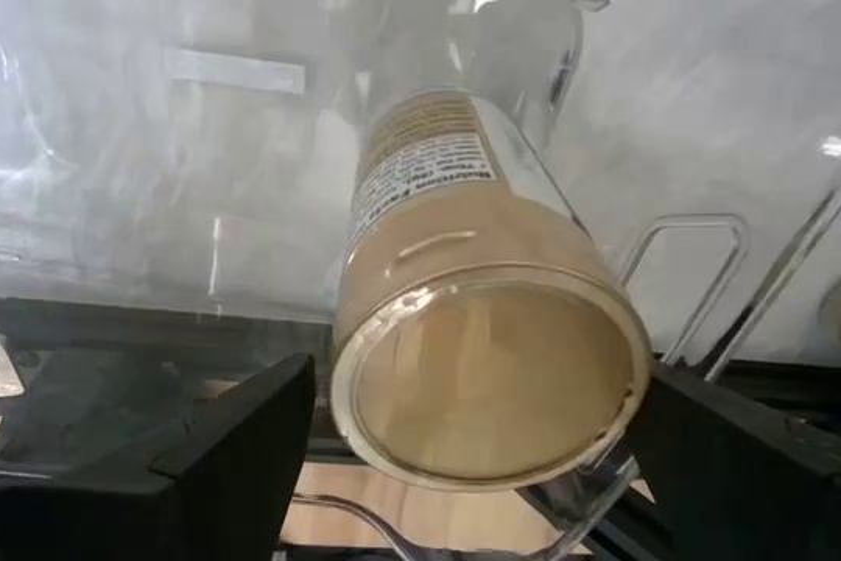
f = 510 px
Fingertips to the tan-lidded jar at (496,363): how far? Close to 1 centimetre.
